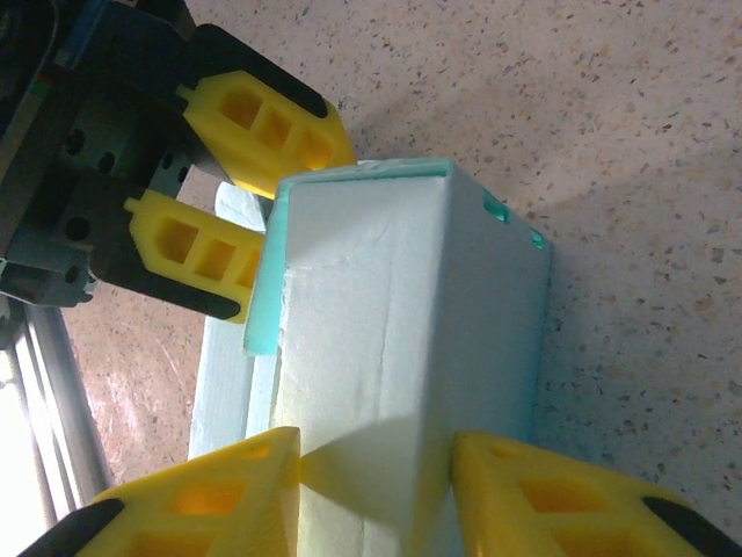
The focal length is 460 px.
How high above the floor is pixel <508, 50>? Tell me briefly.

Relative to the floor, the height of pixel <508, 50> is 0.0 cm.

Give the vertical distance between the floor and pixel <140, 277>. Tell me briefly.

Pixel <140, 277> is 10.9 cm above the floor.

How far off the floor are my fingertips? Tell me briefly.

The tool tip's height over the floor is 9.2 cm.

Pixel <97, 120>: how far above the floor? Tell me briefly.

Measured up from the floor, pixel <97, 120> is at 11.7 cm.

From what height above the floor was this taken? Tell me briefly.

The camera is 17.3 cm above the floor.

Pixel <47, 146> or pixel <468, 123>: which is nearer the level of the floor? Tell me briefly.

The one that's lower is pixel <468, 123>.

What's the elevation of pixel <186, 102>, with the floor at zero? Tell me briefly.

Measured up from the floor, pixel <186, 102> is at 10.4 cm.

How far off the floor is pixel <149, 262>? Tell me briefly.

Relative to the floor, the height of pixel <149, 262> is 10.8 cm.

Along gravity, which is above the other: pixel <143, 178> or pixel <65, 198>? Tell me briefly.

Of pixel <143, 178> and pixel <65, 198>, pixel <65, 198> is higher.

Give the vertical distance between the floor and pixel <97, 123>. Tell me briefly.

Relative to the floor, the height of pixel <97, 123> is 11.7 cm.

